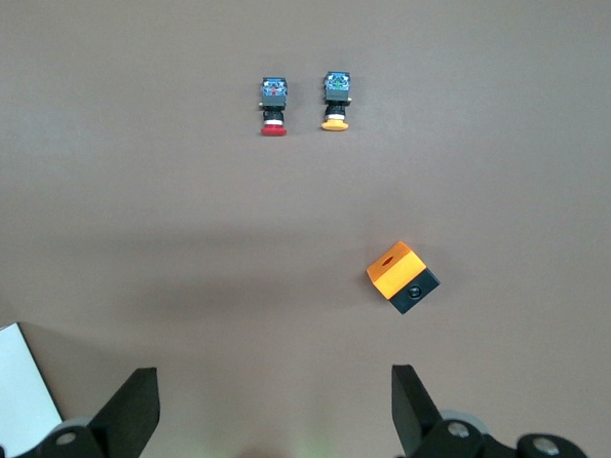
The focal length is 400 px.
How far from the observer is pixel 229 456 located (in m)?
0.698

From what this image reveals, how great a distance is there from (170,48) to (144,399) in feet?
1.866

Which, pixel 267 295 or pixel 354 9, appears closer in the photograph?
pixel 354 9

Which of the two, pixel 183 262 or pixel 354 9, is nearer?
pixel 354 9

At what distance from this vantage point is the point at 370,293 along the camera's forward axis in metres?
0.641

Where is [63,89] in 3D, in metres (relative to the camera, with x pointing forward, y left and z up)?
(0.593, 0.367, 0.211)

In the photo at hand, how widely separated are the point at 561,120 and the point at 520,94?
7.4 cm

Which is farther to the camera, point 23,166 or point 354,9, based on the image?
point 23,166

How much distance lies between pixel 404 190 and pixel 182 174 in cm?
34.3

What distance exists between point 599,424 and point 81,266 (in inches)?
35.65

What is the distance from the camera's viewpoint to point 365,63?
580mm

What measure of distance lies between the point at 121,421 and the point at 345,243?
524 mm

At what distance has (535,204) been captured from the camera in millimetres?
612

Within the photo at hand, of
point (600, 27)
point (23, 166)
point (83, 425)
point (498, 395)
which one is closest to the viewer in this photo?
point (83, 425)

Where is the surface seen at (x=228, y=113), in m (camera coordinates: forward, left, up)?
(0.596, 0.116, 0.174)

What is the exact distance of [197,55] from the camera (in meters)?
0.583

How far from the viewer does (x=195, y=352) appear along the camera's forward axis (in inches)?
26.13

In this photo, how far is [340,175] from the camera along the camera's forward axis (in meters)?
0.610

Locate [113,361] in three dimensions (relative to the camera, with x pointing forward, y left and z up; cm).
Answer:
(66.9, 32.7, -22.7)

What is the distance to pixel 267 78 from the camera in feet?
1.857

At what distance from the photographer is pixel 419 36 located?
573 mm

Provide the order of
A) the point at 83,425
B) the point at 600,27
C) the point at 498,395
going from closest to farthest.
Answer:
the point at 83,425 < the point at 600,27 < the point at 498,395

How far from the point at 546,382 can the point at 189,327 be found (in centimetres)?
60.3
